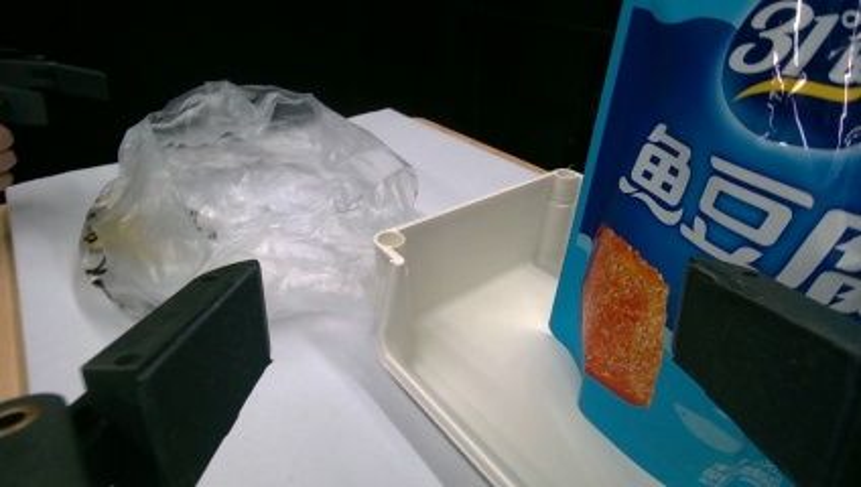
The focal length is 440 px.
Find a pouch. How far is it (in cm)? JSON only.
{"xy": [709, 203], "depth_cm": 18.0}
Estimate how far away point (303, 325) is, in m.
0.313
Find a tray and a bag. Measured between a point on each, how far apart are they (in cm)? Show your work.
Tray: at (447, 305), depth ~ 33.0 cm
Bag: at (254, 203), depth ~ 43.4 cm
Difference across the image ~ 20.4 cm
Depth difference = 43.4 - 33.0 = 10.4 cm
Total distance = sqrt(difference across the image**2 + depth difference**2) = sqrt(20.4**2 + 10.4**2) = 22.9 cm
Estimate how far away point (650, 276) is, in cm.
20.8
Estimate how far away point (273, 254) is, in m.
0.295
